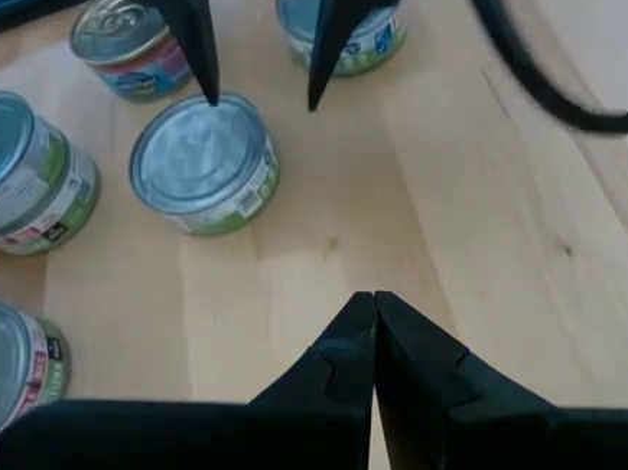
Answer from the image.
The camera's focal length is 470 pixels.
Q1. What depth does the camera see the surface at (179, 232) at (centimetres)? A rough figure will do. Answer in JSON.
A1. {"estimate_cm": 29}

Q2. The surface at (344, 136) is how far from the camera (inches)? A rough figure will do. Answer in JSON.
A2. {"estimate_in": 11}

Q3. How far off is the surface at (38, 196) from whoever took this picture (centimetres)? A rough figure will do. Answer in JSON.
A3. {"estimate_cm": 28}

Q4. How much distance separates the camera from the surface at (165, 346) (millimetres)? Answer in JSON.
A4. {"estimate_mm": 260}

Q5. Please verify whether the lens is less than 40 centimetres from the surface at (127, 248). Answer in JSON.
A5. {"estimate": true}

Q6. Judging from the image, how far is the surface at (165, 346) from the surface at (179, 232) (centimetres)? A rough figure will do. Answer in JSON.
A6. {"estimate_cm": 7}

